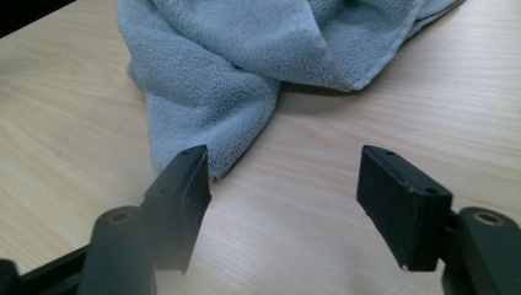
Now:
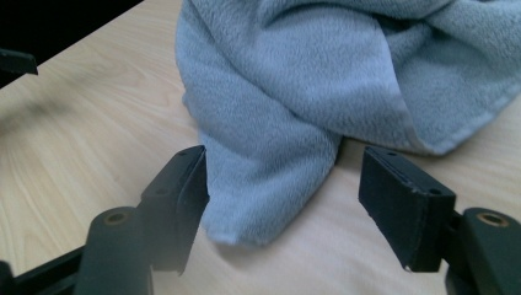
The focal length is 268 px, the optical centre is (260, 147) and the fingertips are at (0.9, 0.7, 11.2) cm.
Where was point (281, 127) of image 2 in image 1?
[224, 75]
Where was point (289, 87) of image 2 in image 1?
[229, 42]
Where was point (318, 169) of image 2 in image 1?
[261, 110]
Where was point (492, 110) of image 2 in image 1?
[391, 50]
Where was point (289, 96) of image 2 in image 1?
[229, 49]
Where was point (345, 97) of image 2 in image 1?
[277, 43]
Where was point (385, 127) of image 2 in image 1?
[312, 64]
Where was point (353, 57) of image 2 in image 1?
[281, 13]
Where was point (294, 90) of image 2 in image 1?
[233, 44]
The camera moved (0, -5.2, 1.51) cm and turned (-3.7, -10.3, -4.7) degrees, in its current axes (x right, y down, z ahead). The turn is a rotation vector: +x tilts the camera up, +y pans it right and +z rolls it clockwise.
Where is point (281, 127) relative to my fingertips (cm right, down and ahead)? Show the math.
In image 1: (224, 75)
Lens distortion: small
Corrected for the turn = (224, 75) rotated by (3.7, 10.3, 4.7) degrees = (279, 56)
Disparity in y = 56 - 127 = -71 px
Pixels from centre = 56 - 147 = -91 px
Depth = (focal length · move down - pixels from centre · move ahead) / disparity = (268 · (-5.2) - (-91) · 1.51) / (-71) = (-1393.6 - (-137.41)) / (-71) = -1256.19 / (-71) = 17.7 cm
Right of the camera = (x - centre x) · depth / focal length = (281 - 260) · 17.7 / 268 = 1.4 cm
Down from the camera = (y - centre y) · depth / focal length = (127 - 147) · 17.7 / 268 = -1.3 cm
Offset = (right, down, depth) - fingertips = (1.4, -1.3, 17.7) - (0.9, 0.7, 11.2) = (0.5, -2.0, 6.5) cm
Would the fingertips close on that exact spot? no
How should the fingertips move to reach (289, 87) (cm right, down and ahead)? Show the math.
In image 1: (229, 42)
Lens distortion: small
Corrected for the turn = (229, 42) rotated by (3.7, 10.3, 4.7) degrees = (287, 21)
Disparity in y = 21 - 87 = -66 px
Pixels from centre = 21 - 147 = -126 px
Depth = (focal length · move down - pixels from centre · move ahead) / disparity = (268 · (-5.2) - (-126) · 1.51) / (-66) = (-1393.6 - (-190.26)) / (-66) = -1203.34 / (-66) = 18.2 cm
Right of the camera = (x - centre x) · depth / focal length = (289 - 260) · 18.2 / 268 = 2.0 cm
Down from the camera = (y - centre y) · depth / focal length = (87 - 147) · 18.2 / 268 = -4.1 cm
Offset = (right, down, depth) - fingertips = (2.0, -4.1, 18.2) - (0.9, 0.7, 11.2) = (1.1, -4.8, 7.0) cm
Would the fingertips close on that exact spot? no
